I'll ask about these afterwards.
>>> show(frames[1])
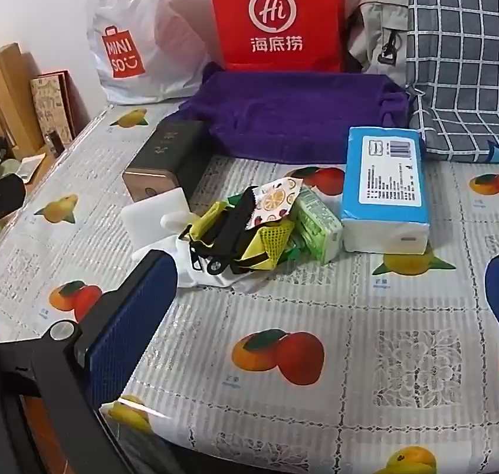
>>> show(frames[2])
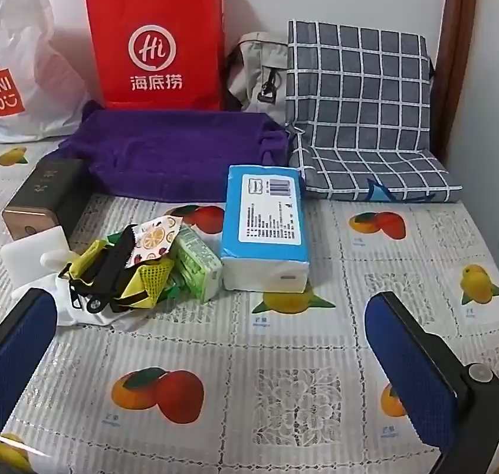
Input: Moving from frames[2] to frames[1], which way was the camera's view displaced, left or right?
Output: left
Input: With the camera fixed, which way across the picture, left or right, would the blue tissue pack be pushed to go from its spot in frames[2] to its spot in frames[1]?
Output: right
